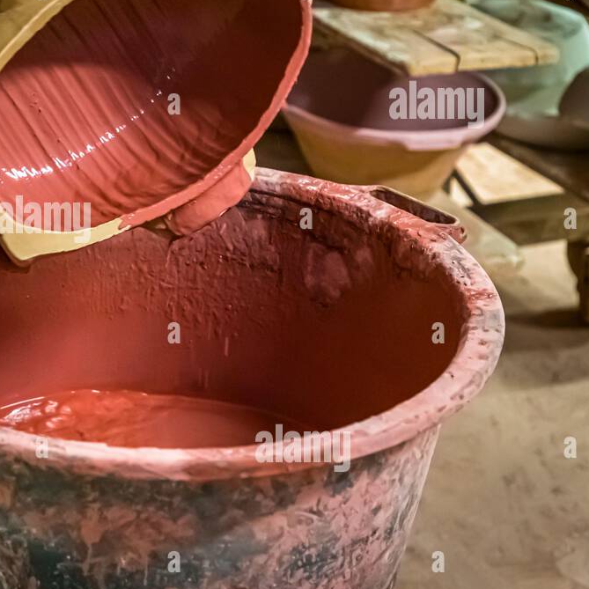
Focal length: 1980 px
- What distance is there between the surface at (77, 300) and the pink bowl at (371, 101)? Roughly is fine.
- 3 feet.
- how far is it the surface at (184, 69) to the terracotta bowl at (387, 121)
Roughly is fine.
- 3 feet.
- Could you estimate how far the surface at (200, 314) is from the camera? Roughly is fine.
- 6 feet.
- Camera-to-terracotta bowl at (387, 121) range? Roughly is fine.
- 9 feet.
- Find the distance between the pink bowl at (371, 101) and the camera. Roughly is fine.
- 9 feet.
